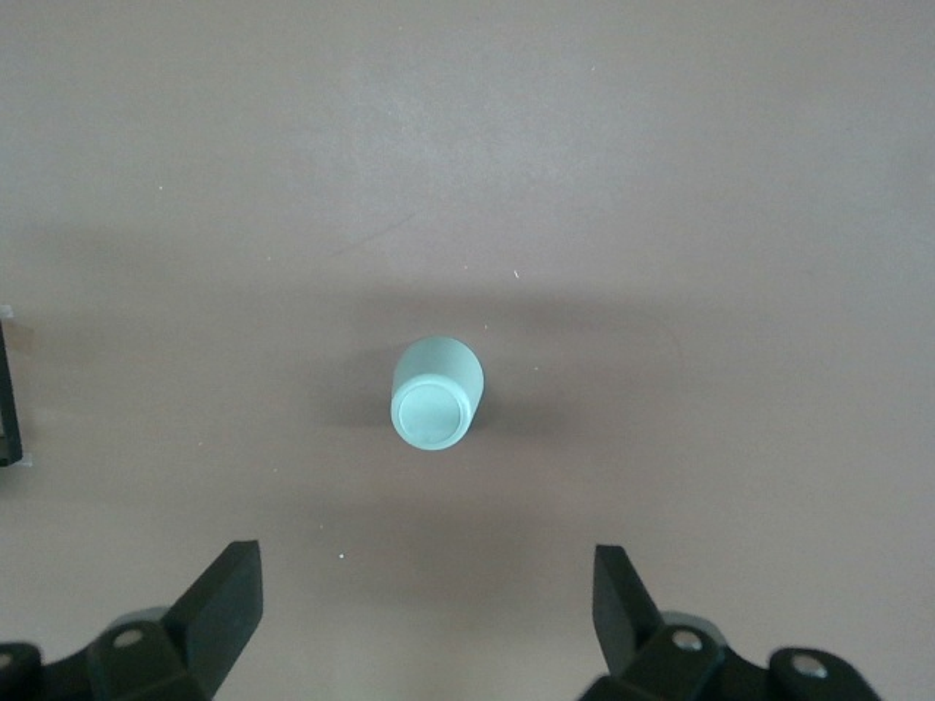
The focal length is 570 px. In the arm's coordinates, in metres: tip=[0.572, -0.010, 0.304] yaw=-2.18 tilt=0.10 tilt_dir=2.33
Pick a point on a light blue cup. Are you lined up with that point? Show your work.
Light blue cup: pixel (440, 373)
Where the gripper would land: (460, 355)
Gap right in the picture ≈ -0.014 m
Gap up in the picture ≈ -0.003 m
Picture right, in the arm's axes = (cos(yaw), sin(yaw)) = (cos(-2.18), sin(-2.18)) = (-0.572, -0.820)
Picture up, in the arm's axes = (-sin(yaw), cos(yaw)) = (0.820, -0.572)
Move = gap right × picture right + gap up × picture up = -0.014 × (-0.572, -0.820) + (-0.003) × (0.820, -0.572) = (0.006, 0.013) m
Goal = tip + move = (0.572, -0.010) + (0.006, 0.013) = (0.578, 0.003) m
Distance to move = √(0.006² + 0.013²) = 0.014 m
Lined up (within 0.02 m)? 0.014 < 0.02, so yes
